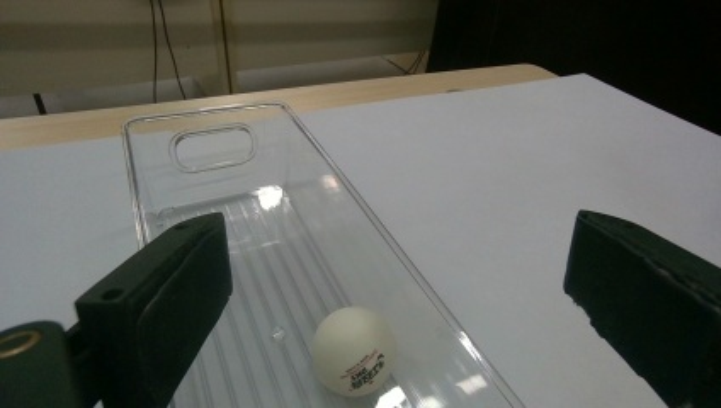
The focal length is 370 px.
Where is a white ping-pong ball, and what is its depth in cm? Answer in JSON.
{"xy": [354, 351], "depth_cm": 16.2}
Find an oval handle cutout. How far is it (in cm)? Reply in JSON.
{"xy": [213, 147], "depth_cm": 25.1}
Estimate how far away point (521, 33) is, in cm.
109.0
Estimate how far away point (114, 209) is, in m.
0.26
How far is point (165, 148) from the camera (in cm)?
23.6
